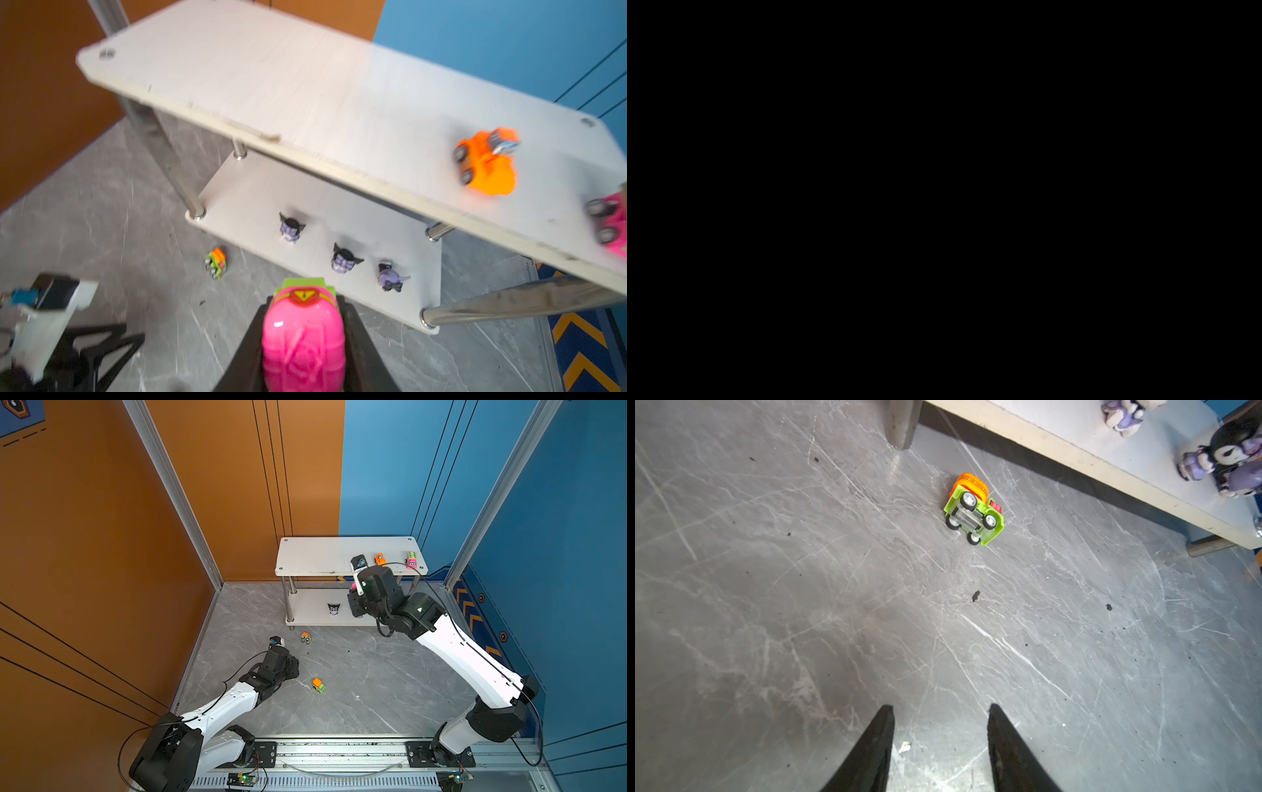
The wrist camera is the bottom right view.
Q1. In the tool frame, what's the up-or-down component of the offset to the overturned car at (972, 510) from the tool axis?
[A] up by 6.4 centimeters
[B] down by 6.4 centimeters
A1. A

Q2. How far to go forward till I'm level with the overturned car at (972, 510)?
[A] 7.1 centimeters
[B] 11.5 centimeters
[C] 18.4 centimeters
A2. B

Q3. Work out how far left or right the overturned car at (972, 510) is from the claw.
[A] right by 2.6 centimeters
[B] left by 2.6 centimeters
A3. A

